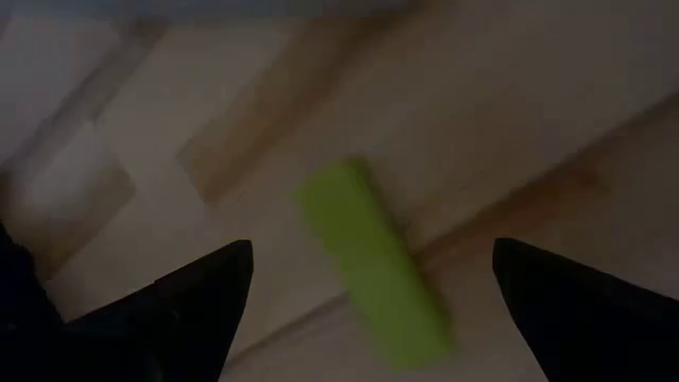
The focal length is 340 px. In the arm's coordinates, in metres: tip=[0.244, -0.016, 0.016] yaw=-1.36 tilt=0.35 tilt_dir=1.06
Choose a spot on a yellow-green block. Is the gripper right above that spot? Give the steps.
Yellow-green block: pixel (370, 264)
Going straight down, the gripper lands at: (381, 241)
Gap right in the image ≈ -0.004 m
Gap up in the image ≈ -0.009 m
Image right, in the arm's axes = (cos(yaw), sin(yaw)) = (cos(-1.36), sin(-1.36)) = (0.209, -0.978)
Image up, in the arm's axes = (-sin(yaw), cos(yaw)) = (0.978, 0.209)
Move = gap right · image right + gap up · image up = -0.004 · (0.209, -0.978) + (-0.009) · (0.978, 0.209) = (-0.010, 0.002) m
New position = tip + move = (0.244, -0.016) + (-0.010, 0.002) = (0.234, -0.014) m
Distance to move = √((-0.010)² + 0.002²) = 0.010 m
Lined up (within 0.02 m)? 0.010 < 0.02, so yes
